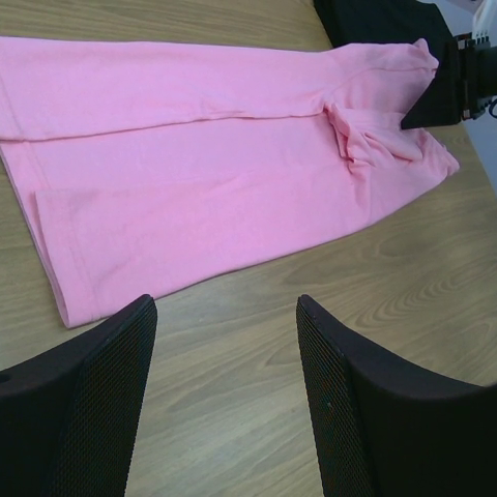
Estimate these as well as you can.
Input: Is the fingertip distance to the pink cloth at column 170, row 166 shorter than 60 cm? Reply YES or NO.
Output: YES.
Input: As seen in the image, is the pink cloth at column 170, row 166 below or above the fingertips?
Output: Above.
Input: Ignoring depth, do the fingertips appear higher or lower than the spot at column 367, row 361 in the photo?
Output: Higher.
